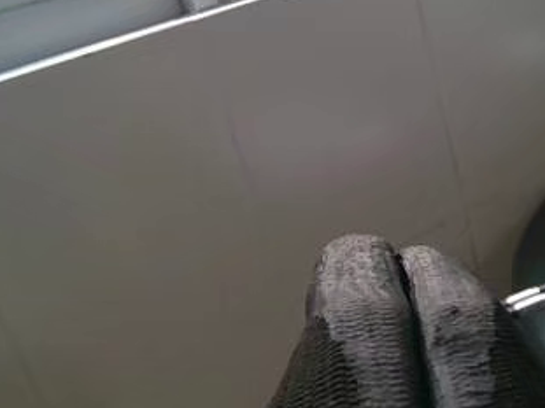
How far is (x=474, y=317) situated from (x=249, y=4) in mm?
458

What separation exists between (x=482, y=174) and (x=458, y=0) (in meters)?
0.154

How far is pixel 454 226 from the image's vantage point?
0.626 meters

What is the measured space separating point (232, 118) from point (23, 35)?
156 millimetres

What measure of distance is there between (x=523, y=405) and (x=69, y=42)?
1.697 ft

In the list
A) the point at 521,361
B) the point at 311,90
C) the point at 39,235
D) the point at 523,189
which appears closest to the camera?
the point at 521,361

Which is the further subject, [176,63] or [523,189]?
[523,189]

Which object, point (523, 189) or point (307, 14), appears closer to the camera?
point (307, 14)

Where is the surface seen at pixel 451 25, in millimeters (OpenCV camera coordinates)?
(149, -150, 587)

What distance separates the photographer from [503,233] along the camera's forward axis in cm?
65.5

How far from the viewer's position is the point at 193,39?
19.24 inches

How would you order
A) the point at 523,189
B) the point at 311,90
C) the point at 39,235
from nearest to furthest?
the point at 39,235
the point at 311,90
the point at 523,189

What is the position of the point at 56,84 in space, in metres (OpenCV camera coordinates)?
(-0.131, -0.073, 0.455)

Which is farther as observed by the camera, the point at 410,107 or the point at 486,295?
the point at 410,107

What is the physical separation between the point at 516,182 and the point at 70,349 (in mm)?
410

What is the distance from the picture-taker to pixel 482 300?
0.244ft

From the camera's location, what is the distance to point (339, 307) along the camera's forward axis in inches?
2.91

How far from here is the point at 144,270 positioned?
50.3cm

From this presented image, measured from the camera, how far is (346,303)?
7.4cm

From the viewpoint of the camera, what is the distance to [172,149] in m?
0.495

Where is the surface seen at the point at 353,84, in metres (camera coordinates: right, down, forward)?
(0.063, -0.092, 0.552)

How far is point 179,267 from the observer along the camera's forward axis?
0.514 metres

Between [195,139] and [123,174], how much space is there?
54mm
